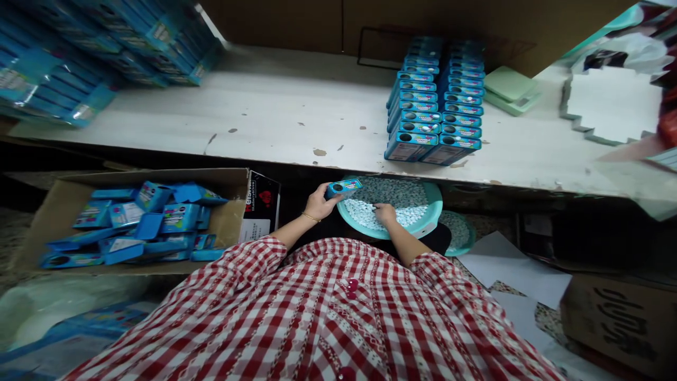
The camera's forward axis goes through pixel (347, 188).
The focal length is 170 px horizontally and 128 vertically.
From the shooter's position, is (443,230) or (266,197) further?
(443,230)

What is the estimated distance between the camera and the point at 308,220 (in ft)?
1.145

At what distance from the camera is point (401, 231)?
1.313 feet

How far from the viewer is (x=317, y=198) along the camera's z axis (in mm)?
364

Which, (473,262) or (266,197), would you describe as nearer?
(266,197)

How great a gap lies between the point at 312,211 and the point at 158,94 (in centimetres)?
60.0

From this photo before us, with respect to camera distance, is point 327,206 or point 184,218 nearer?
point 327,206

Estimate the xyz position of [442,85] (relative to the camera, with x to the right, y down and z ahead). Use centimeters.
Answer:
(23.2, -33.3, 40.5)

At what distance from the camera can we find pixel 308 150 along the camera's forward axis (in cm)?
41.5

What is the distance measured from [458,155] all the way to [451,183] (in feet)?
0.334

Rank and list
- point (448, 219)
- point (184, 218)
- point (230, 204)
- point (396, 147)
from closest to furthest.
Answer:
1. point (396, 147)
2. point (184, 218)
3. point (230, 204)
4. point (448, 219)

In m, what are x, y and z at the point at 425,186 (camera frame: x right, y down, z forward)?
(0.251, -0.010, 0.534)

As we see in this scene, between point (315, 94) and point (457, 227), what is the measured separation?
105.3cm

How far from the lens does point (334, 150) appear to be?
419 millimetres

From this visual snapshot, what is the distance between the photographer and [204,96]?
1.481ft

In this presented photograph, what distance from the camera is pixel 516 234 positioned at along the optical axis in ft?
3.437

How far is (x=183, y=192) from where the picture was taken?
1.563 ft

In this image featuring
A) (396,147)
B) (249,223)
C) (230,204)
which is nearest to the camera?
(396,147)

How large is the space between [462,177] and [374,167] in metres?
0.218

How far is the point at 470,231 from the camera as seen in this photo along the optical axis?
937mm

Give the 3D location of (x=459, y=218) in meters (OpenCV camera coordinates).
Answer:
(0.645, 0.227, 0.949)

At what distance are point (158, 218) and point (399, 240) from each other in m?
0.623

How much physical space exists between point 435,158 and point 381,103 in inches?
10.57
